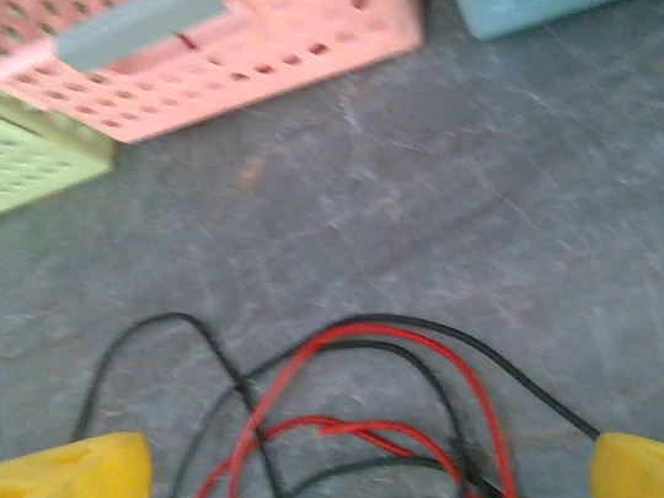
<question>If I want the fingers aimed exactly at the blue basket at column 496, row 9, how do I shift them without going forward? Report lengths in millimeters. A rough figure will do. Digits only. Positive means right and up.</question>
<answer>[+49, +84]</answer>
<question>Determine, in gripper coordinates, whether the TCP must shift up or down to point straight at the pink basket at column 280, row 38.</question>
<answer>up</answer>
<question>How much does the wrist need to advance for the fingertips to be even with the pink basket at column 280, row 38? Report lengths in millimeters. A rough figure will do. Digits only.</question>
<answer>164</answer>
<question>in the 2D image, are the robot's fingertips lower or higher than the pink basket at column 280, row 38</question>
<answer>lower</answer>
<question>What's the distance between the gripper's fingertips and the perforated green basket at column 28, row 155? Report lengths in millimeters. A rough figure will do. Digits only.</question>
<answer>280</answer>
